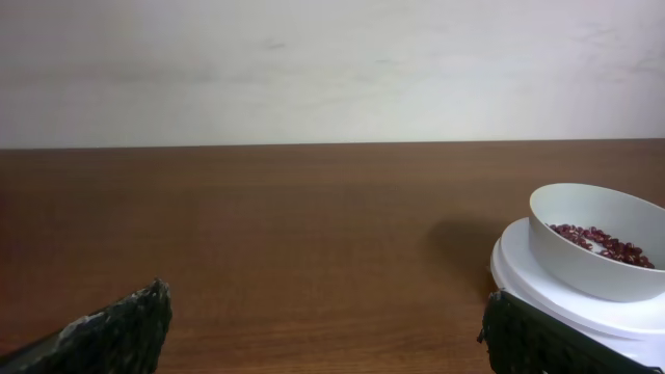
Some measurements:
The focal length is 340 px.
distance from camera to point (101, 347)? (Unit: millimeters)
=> approximately 67 mm
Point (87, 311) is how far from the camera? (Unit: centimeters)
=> approximately 29.6 cm
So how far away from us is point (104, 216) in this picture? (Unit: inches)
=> approximately 16.5 in
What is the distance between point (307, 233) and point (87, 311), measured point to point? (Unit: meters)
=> approximately 0.219 m
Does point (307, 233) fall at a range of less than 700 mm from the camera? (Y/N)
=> Y
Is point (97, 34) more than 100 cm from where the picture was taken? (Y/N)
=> N
